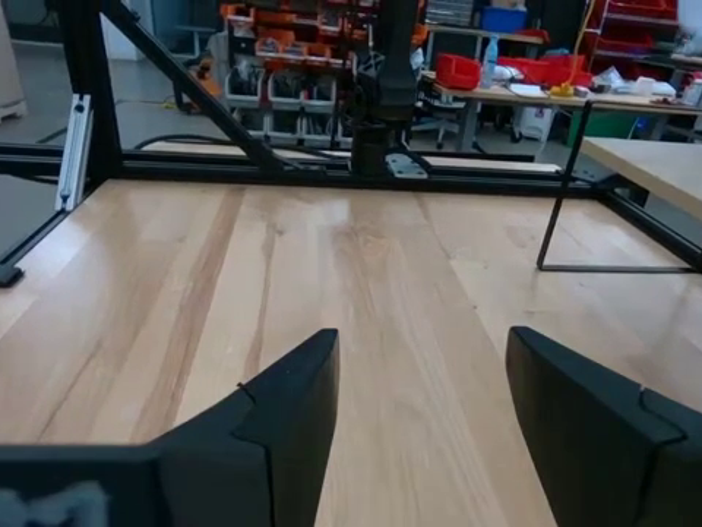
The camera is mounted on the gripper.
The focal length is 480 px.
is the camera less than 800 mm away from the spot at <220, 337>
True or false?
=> true
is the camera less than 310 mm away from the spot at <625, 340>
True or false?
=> false
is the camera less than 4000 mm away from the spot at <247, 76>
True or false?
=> true
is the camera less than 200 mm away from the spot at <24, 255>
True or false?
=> false
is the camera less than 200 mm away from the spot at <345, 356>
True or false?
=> false
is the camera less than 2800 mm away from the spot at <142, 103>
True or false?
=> false
